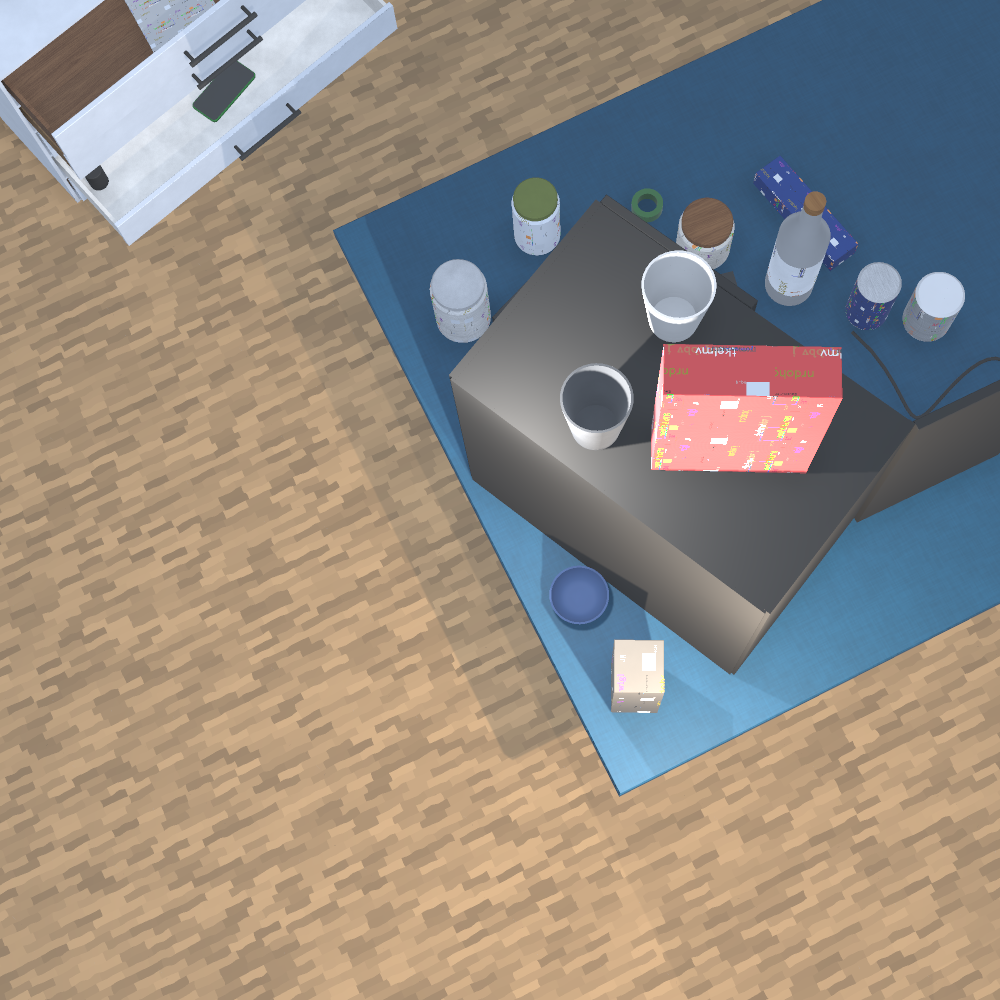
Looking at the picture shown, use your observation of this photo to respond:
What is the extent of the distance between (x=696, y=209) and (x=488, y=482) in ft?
1.746

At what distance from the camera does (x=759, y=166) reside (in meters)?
2.677

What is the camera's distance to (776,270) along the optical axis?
252.0 centimetres

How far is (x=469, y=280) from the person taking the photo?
2.493 meters

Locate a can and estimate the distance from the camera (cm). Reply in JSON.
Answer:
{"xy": [873, 295], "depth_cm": 248.1}

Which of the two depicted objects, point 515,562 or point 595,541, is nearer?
point 595,541

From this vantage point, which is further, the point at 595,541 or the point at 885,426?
the point at 595,541

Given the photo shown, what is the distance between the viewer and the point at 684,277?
2.069 m

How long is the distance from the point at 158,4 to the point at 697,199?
1.269 metres

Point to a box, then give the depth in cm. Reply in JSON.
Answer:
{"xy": [637, 676], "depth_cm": 226.6}

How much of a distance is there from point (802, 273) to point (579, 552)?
53.7 cm

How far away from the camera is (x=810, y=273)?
8.184ft

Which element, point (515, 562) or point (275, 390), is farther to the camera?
point (275, 390)

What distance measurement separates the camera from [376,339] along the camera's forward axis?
11.431ft

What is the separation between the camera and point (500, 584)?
3.336 m

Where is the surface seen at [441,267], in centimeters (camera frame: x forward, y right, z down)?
(250.0, -8.8, -35.1)

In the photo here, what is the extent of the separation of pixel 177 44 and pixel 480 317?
99.6 cm

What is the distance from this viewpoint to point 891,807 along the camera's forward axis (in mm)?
3189

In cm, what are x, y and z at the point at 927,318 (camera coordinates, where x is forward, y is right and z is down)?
(250.0, 64.6, -27.4)
